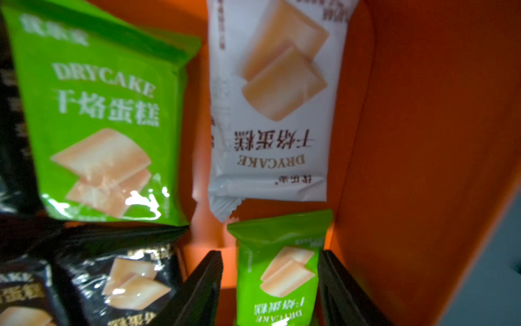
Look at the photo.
Camera-to-green packet at 102,72 range? A rough figure will do.
around 6 cm
In the left-right direction, how far is the green packet at 102,72 from the fingers? A rough figure will do.
left: 6 cm
Find: distance between gripper tips and the orange storage box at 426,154. A rough figure will do.
around 8 cm
up or down, gripper frame, gripper line to the green packet at 102,72, how far
A rough figure will do.
up: 9 cm
